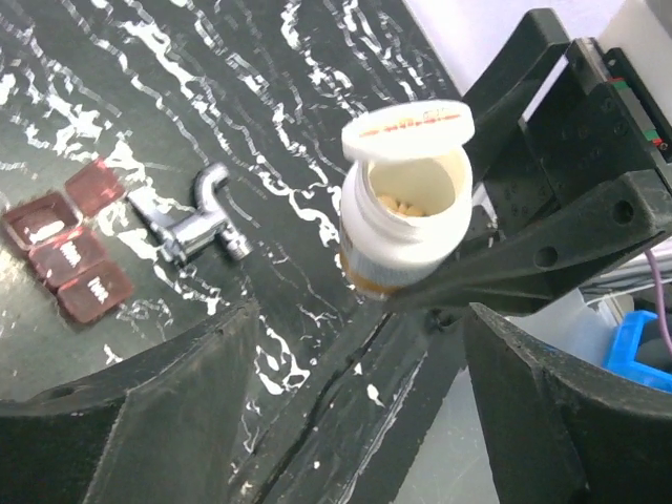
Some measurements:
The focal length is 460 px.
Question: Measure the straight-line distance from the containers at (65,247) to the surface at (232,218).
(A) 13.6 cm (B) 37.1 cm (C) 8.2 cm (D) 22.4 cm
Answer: (A) 13.6 cm

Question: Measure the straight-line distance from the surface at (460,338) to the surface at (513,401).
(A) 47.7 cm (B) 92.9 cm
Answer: (A) 47.7 cm

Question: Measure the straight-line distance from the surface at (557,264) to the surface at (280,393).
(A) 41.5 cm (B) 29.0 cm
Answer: (B) 29.0 cm

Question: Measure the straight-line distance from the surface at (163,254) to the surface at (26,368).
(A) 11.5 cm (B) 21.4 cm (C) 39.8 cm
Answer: (A) 11.5 cm

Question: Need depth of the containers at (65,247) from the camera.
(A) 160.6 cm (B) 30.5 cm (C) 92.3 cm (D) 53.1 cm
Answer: (B) 30.5 cm

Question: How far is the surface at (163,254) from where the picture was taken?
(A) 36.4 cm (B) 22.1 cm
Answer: (A) 36.4 cm

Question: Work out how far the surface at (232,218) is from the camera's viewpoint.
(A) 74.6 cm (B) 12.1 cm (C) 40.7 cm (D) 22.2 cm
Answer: (C) 40.7 cm

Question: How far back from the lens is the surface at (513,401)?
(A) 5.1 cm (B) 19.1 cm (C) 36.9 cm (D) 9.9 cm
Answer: (D) 9.9 cm

